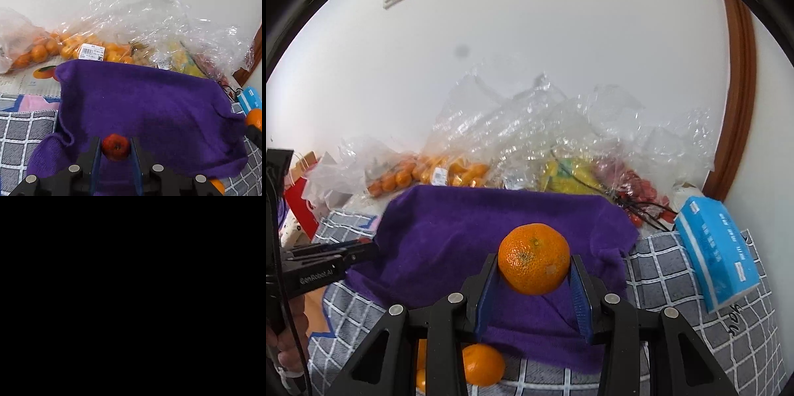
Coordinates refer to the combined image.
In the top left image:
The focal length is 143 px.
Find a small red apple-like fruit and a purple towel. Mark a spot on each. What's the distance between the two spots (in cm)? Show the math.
Small red apple-like fruit: pixel (115, 147), depth ≈ 11.3 cm
Purple towel: pixel (140, 106), depth ≈ 24.3 cm
Difference in the image plane ≈ 5.4 cm
Depth difference = 24.3 − 11.3 = 13.0 cm
Straight-line distance = √(difference in the image plane² + depth difference²) = √(5.4² + 13.0²) = 14.1 cm
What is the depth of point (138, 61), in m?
0.296
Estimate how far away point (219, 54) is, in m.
0.260
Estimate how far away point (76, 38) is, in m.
0.286
